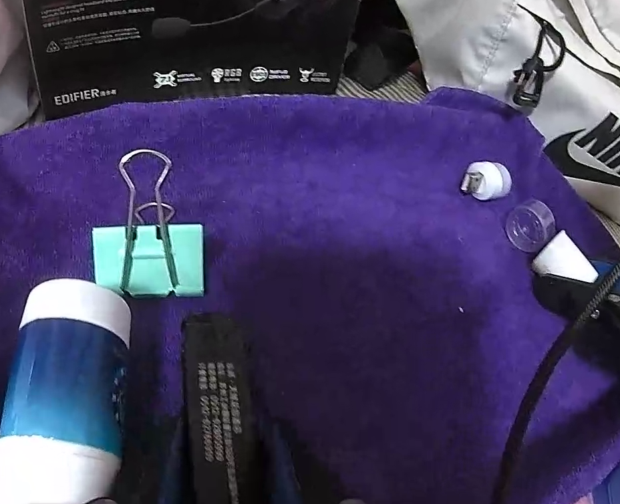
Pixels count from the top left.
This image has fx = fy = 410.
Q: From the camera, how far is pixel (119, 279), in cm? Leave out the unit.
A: 13.7
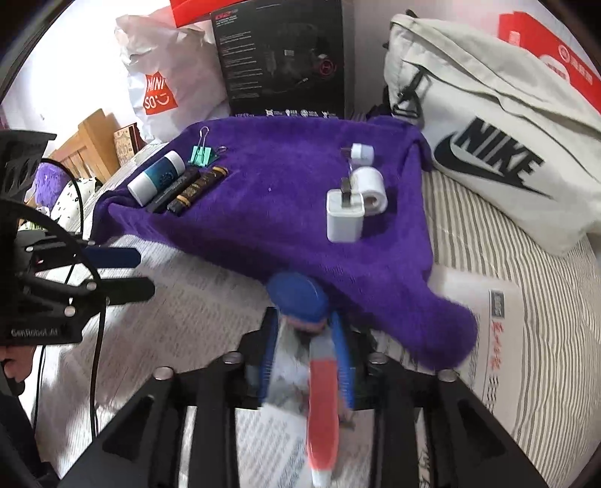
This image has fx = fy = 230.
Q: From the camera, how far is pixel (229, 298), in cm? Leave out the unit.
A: 15.5
